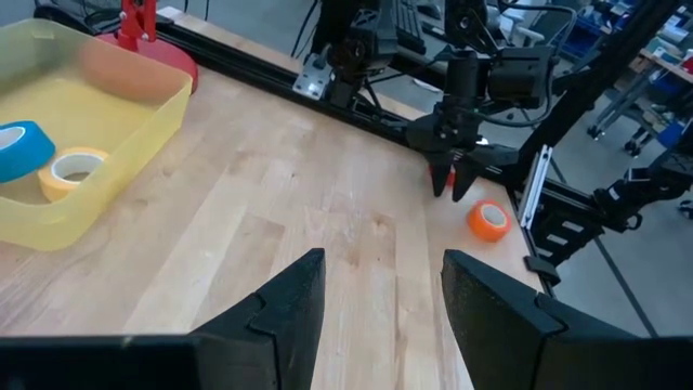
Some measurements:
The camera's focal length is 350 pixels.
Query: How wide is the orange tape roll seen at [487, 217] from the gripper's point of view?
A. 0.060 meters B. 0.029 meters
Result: A. 0.060 meters
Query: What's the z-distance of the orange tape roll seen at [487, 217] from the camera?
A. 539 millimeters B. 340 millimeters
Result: A. 539 millimeters
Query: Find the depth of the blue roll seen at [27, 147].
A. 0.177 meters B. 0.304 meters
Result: B. 0.304 meters
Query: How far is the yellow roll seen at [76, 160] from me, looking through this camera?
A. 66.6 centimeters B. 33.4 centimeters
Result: B. 33.4 centimeters
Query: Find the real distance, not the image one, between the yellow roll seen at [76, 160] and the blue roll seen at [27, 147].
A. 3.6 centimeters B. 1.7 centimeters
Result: A. 3.6 centimeters
